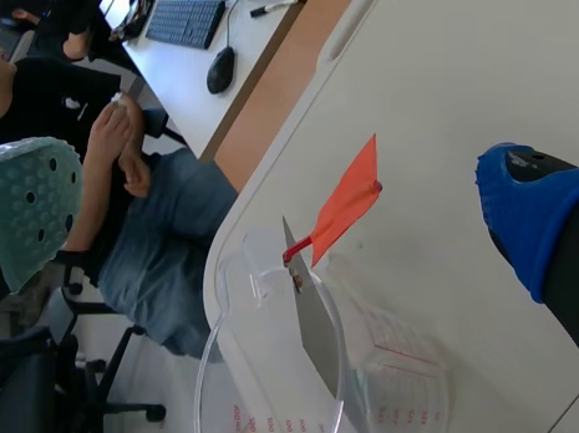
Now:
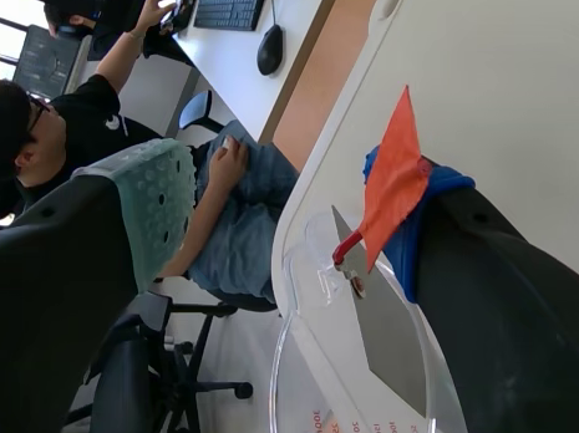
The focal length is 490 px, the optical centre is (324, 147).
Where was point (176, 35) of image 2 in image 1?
[125, 43]
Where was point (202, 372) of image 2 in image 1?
[113, 392]
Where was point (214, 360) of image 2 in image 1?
[127, 380]
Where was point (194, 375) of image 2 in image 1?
[104, 395]
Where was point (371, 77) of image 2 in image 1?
[315, 110]
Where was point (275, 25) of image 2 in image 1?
[228, 47]
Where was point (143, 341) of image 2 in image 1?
[53, 356]
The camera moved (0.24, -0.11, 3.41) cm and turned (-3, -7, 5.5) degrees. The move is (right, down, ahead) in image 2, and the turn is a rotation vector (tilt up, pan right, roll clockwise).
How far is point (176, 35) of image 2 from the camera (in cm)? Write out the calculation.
Match in image 1: (125, 43)
Lens distortion: small
Without the rotation = (125, 43) rotated by (3, 7, -5.5) degrees = (180, 37)
Parallax in x = 180 - 176 = 4 px, too small to triangulate
Depth by eye: about 150.4 cm
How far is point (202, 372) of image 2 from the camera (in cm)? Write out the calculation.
Match in image 1: (113, 392)
Lens distortion: small
Without the rotation = (113, 392) rotated by (3, 7, -5.5) degrees = (206, 367)
Parallax in y = 367 - 372 = -5 px, too small to triangulate
Depth by eye: about 227.2 cm
